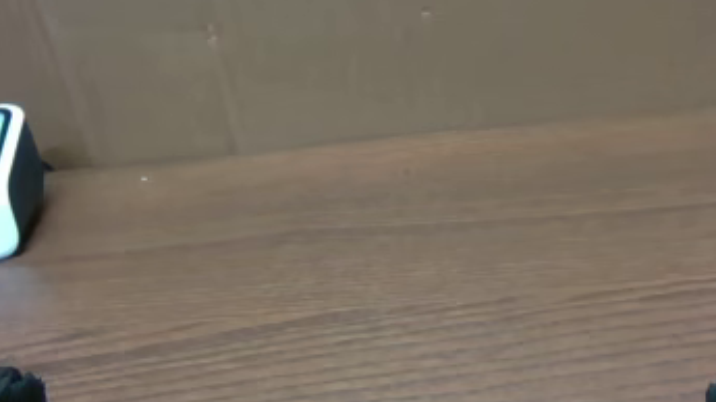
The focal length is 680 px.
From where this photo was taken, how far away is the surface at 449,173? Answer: 22.3 inches
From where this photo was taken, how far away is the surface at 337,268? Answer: 18.2 inches
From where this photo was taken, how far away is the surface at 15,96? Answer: 25.5 inches
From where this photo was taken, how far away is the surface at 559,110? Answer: 24.9 inches
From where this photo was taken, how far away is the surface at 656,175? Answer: 20.3 inches
